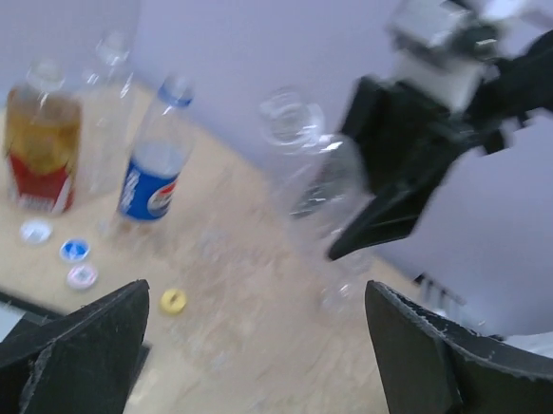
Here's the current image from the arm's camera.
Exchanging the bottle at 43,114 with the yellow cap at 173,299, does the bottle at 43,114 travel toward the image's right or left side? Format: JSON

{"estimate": "right"}

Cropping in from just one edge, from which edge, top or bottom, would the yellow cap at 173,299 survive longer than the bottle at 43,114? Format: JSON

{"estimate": "top"}

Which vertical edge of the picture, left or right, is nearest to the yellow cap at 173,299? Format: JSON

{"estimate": "left"}

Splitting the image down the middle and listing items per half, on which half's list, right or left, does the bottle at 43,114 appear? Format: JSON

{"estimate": "left"}

